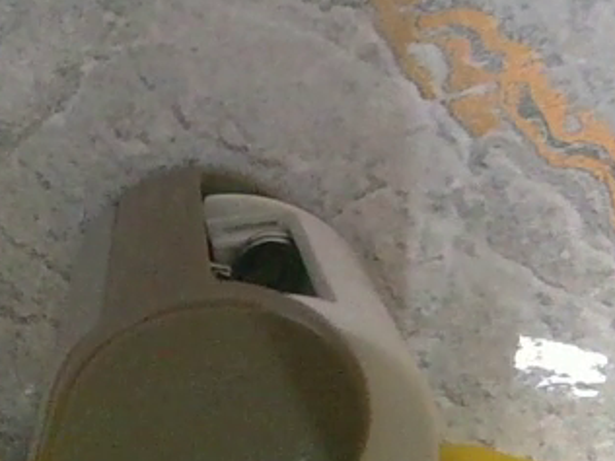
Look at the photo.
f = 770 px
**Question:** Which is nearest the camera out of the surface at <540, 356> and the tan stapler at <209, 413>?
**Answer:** The closer one is the tan stapler at <209, 413>.

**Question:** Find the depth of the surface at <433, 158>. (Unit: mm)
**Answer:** Around 84 mm.

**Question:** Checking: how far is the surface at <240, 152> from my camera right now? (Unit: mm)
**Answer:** That's 80 mm.

